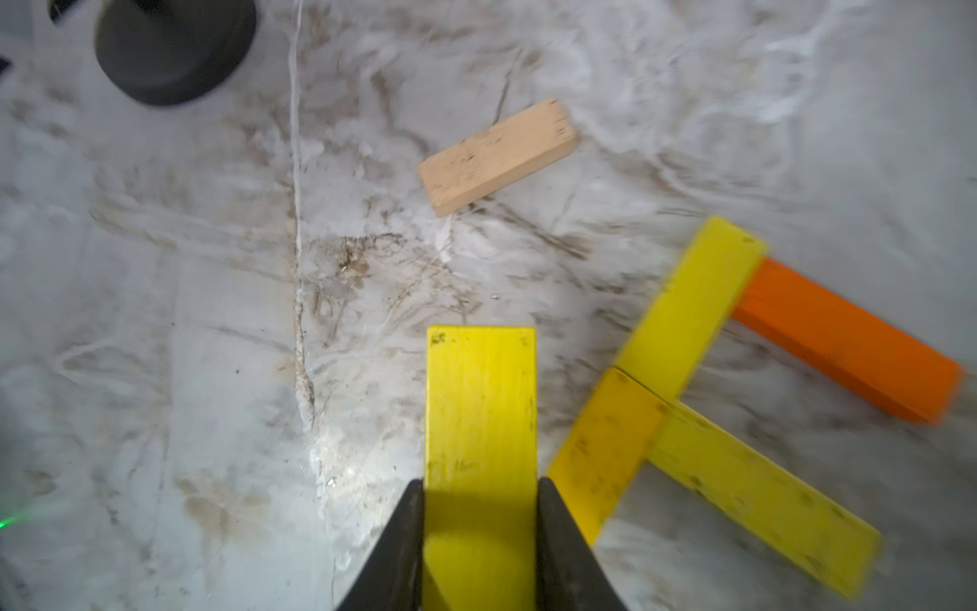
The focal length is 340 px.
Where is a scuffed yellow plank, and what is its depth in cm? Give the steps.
Position in the image: (666, 346)
Endpoints: (642, 384), (742, 230)
Size in pixels = sqrt((742 - 642)**2 + (384 - 230)**2) = 184 px
Physical size ~ 8.8 cm
Distance = focal length * physical size / size in pixels = 340 * 8.8 / 184 = 16.3 cm
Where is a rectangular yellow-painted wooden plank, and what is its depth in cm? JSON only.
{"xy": [602, 454], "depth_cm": 15.7}
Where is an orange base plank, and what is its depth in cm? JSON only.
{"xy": [842, 340], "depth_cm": 15.7}
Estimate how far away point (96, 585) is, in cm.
18.3
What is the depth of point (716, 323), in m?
0.163
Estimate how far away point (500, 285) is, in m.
0.193
